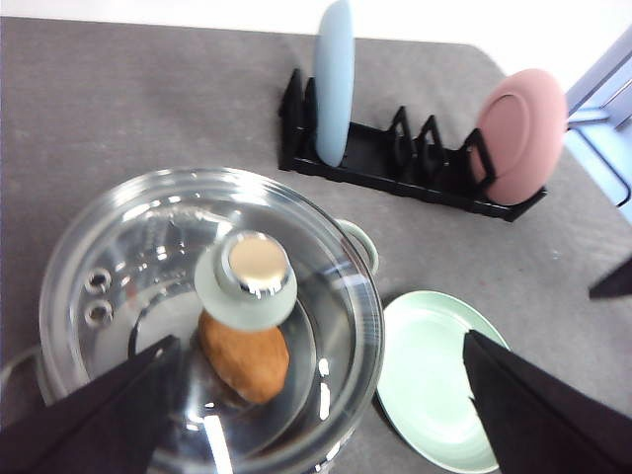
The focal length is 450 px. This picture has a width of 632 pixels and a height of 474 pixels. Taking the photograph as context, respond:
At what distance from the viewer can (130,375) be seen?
99 mm

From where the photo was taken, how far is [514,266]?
0.70m

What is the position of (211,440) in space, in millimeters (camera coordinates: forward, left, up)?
(368, 95, -167)

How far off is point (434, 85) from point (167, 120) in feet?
1.81

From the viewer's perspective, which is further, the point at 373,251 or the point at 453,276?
the point at 453,276

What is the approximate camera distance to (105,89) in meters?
0.58

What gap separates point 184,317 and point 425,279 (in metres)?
0.33

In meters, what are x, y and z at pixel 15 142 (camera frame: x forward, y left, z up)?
(0.489, 0.341, 0.102)

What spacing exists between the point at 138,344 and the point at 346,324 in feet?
0.59

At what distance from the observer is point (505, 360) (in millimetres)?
106

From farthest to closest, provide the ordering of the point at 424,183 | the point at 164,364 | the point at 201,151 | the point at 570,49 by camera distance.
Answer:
the point at 570,49 → the point at 424,183 → the point at 201,151 → the point at 164,364

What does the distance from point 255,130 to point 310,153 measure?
0.09 m

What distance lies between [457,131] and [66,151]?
64.3cm

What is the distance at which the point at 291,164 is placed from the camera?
0.62 m

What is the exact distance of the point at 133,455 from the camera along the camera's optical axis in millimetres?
99

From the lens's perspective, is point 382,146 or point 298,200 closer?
point 298,200

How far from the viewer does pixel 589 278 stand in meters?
0.75

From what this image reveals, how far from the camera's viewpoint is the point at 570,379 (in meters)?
0.61

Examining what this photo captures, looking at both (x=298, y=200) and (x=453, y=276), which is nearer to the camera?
(x=298, y=200)

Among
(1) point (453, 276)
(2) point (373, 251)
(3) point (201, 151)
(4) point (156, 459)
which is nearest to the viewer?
(4) point (156, 459)

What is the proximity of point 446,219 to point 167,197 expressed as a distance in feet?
1.50

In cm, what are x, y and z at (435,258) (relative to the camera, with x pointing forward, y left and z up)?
(64.2, -15.3, -3.1)

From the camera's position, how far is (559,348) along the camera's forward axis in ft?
2.08
